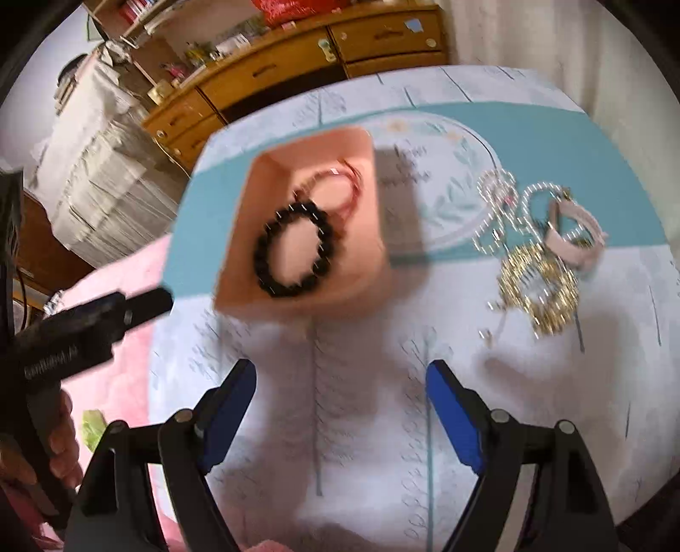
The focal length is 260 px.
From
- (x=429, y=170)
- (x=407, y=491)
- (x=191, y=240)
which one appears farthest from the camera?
(x=191, y=240)

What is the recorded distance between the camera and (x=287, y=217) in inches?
9.40

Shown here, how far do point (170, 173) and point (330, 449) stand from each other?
134.0 cm

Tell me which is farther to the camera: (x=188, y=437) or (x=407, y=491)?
(x=407, y=491)

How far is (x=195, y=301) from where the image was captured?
261 mm

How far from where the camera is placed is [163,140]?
77.9 centimetres

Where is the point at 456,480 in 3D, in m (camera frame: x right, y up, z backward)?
(0.081, -0.133, -0.134)

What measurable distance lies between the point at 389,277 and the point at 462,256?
6.2 cm

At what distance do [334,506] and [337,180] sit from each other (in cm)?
29.7

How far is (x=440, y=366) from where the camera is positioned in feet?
0.350

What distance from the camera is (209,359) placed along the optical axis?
0.229 metres

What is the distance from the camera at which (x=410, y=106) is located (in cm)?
26.6

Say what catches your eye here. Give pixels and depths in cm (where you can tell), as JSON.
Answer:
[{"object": "black beaded bracelet", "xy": [293, 251]}, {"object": "red cord bracelet", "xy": [340, 187]}, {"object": "tablecloth", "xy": [361, 382], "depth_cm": 18.1}, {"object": "peach-pink tray", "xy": [238, 251], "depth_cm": 21.3}]

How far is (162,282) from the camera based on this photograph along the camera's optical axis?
0.978ft

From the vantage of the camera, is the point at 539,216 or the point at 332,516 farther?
the point at 539,216

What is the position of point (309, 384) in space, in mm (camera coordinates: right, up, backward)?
(-24, -72, -192)

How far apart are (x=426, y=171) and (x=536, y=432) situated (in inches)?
9.17

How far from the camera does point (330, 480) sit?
16.0 centimetres
